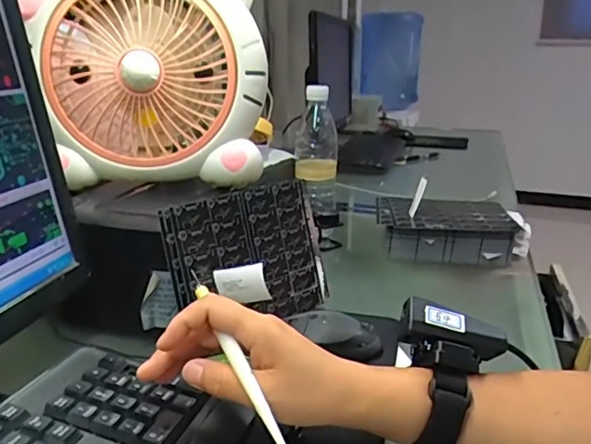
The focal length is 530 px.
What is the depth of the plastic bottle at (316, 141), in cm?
81.0
